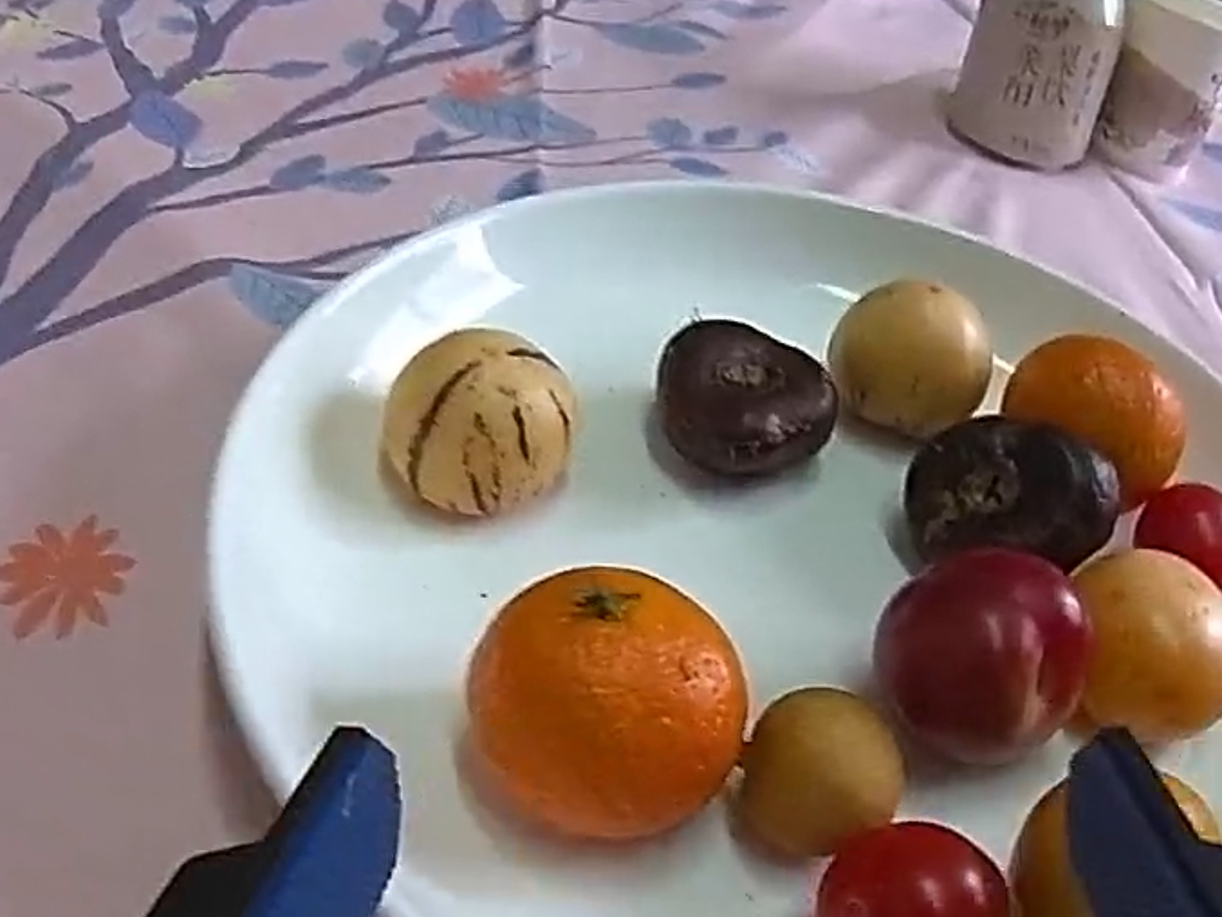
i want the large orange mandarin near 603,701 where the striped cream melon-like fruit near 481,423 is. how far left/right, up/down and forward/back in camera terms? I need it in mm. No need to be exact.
left by 31 millimeters / up by 44 millimeters / forward by 55 millimeters
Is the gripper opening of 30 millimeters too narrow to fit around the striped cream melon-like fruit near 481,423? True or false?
true
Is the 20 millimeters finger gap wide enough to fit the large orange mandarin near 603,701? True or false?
false
